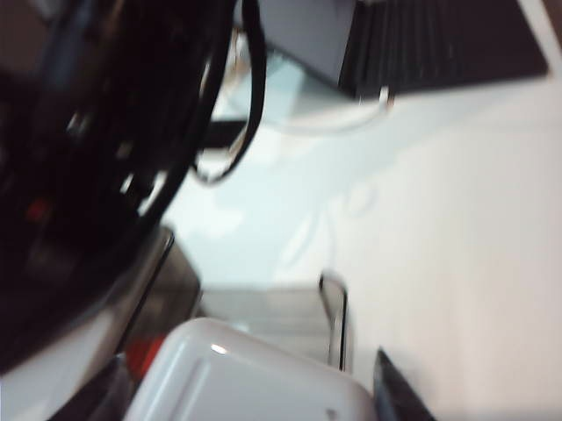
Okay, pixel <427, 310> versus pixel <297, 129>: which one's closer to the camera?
pixel <427, 310>
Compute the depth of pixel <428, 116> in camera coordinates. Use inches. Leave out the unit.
18.1
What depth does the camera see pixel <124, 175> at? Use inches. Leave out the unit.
6.1
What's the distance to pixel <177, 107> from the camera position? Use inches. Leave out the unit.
6.2
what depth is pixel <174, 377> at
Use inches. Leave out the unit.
3.4
